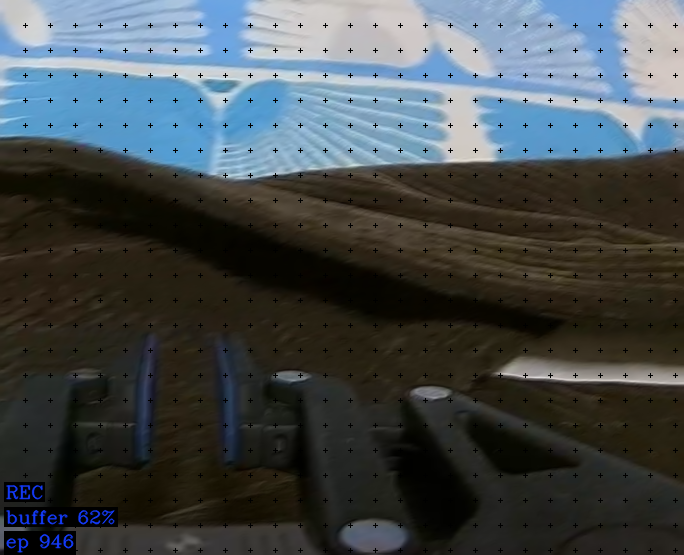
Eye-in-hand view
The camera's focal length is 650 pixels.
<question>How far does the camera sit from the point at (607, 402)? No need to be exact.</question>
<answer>31 centimetres.</answer>
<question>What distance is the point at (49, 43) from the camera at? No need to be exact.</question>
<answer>35 centimetres.</answer>
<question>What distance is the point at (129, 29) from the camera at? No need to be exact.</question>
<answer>37 centimetres.</answer>
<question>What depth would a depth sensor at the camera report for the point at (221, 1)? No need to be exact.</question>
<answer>39 centimetres.</answer>
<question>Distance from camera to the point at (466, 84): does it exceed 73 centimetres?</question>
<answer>No.</answer>
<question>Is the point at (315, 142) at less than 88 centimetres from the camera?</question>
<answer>Yes.</answer>
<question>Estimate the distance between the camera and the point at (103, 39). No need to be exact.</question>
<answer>36 centimetres.</answer>
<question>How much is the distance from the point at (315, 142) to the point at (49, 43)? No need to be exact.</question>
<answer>17 centimetres.</answer>
